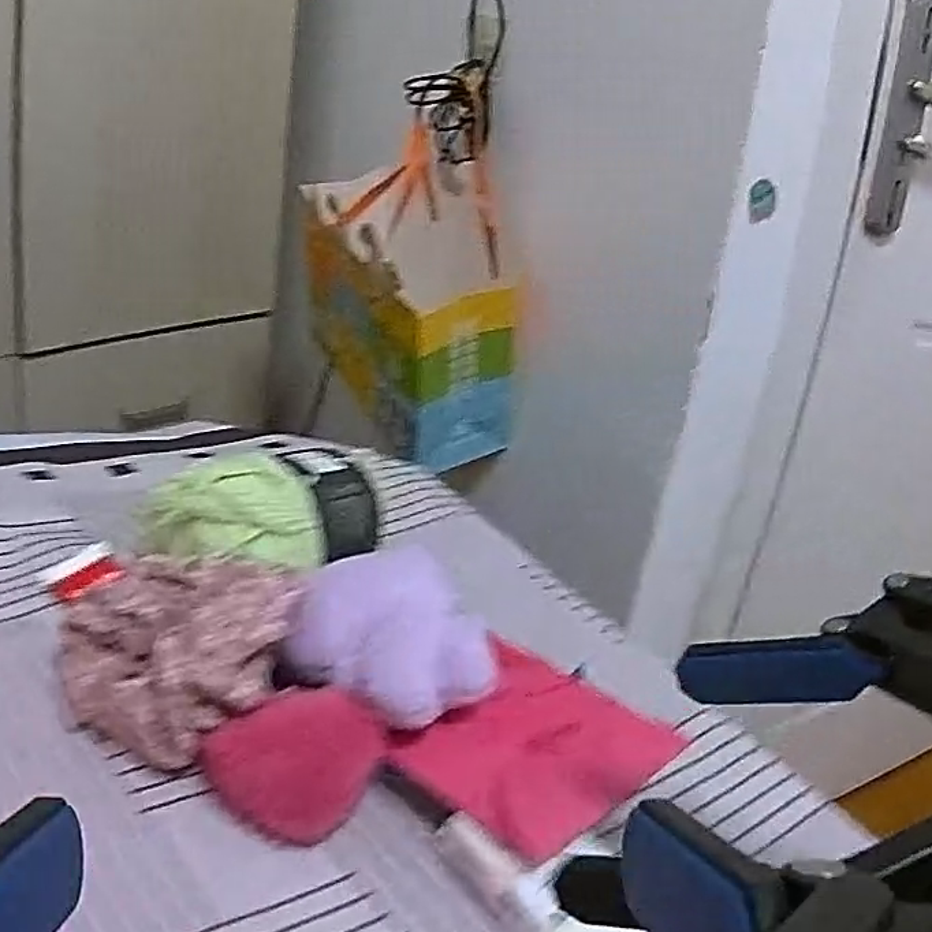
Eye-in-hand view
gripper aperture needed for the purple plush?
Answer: 68 mm
